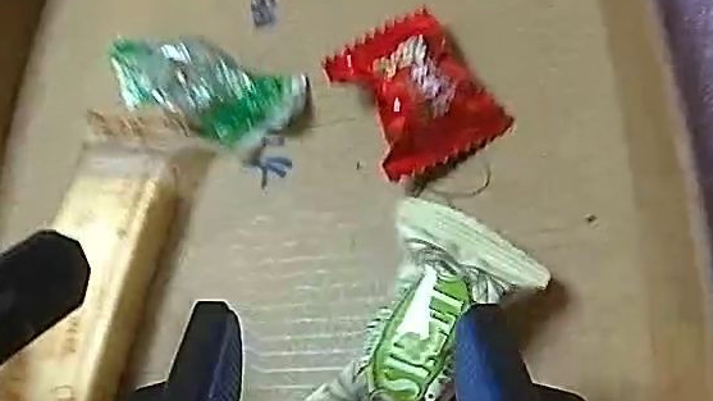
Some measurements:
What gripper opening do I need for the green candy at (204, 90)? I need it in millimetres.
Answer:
24 mm
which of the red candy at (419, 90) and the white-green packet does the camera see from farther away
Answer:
the red candy
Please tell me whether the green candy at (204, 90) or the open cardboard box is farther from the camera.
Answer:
the green candy
